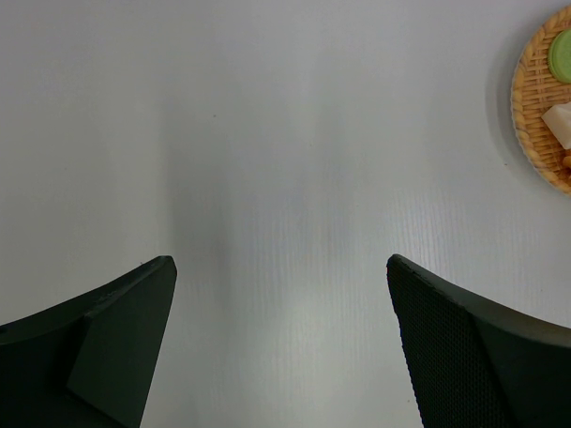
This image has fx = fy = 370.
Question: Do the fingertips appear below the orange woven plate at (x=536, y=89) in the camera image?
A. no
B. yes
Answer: B

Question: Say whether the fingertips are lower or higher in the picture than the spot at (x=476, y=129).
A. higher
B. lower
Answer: B

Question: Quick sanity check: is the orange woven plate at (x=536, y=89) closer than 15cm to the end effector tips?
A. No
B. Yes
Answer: A

